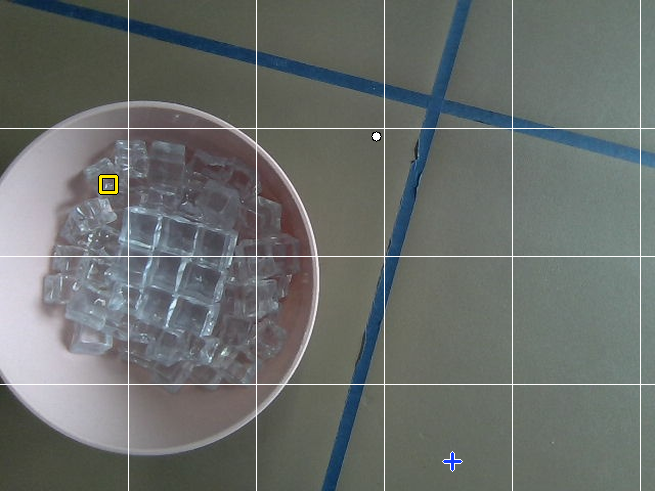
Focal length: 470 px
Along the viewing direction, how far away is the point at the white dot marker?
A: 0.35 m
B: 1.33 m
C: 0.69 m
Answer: A
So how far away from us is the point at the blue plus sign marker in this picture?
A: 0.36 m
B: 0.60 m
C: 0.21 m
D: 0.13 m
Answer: A
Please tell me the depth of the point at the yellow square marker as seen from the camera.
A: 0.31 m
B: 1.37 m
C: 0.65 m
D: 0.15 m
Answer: A
